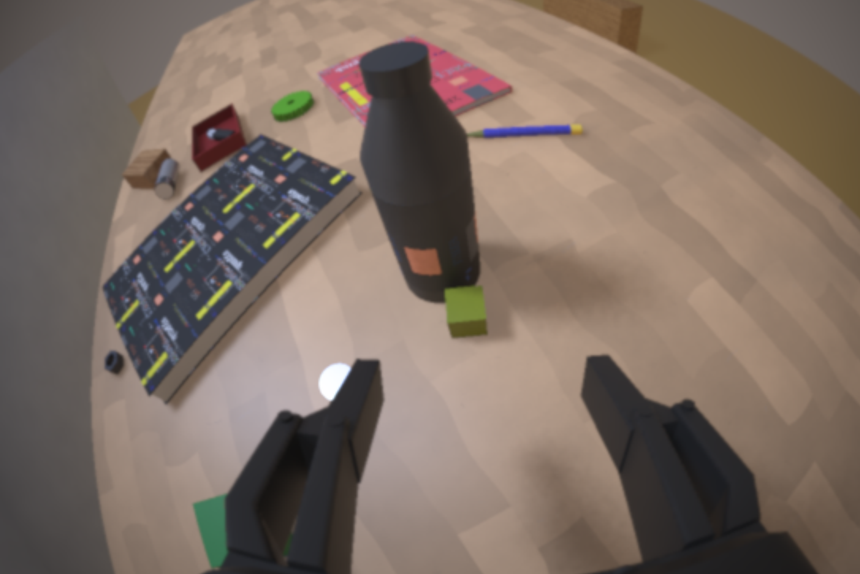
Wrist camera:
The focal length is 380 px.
The forward offset of the gear at (292,107) from the gripper's fingertips along the tool axis is three hundred thirty-two millimetres.
The alignment correction needed for the book at (220,257) in the tool frame is two hundred three millimetres to the left and seven millimetres up.
The end effector points straight at the bottle at (418,172) after shifting twenty-seven millimetres to the left and seventy-three millimetres up.
